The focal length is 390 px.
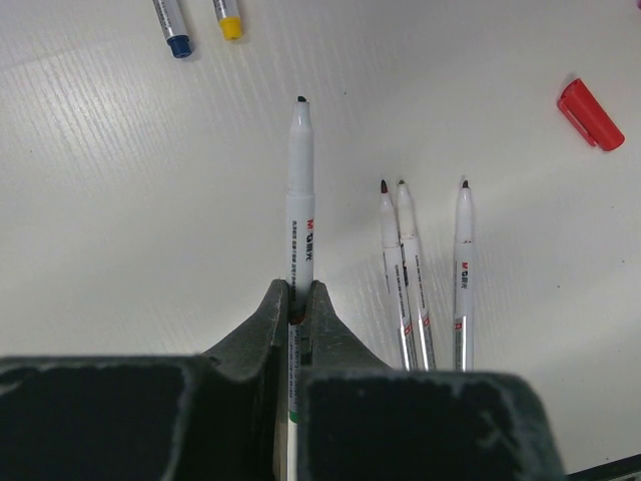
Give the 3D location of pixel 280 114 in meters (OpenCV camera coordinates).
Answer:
(-0.020, -0.065, 0.199)

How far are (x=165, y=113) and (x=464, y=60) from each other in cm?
15.4

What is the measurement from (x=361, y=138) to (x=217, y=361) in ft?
0.51

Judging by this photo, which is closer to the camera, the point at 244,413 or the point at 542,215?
the point at 244,413

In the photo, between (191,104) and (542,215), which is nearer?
(191,104)

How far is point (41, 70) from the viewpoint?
0.619 ft

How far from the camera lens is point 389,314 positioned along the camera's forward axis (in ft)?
0.73

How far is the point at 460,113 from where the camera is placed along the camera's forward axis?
203 millimetres

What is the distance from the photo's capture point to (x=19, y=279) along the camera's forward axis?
0.21 metres

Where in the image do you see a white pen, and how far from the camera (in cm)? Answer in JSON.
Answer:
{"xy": [300, 190], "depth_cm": 13.1}

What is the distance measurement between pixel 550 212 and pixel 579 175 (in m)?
0.03

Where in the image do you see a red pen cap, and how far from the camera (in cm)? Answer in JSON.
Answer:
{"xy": [589, 114], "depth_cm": 20.0}

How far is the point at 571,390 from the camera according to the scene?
0.24m

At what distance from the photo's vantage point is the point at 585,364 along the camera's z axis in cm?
23.8

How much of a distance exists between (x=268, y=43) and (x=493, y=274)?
0.565 feet

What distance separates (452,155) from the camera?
0.21 m

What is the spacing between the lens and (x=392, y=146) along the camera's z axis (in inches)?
8.07

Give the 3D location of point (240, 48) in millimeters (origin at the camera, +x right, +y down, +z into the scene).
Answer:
(-39, -96, 192)

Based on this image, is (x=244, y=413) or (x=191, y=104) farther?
(x=191, y=104)
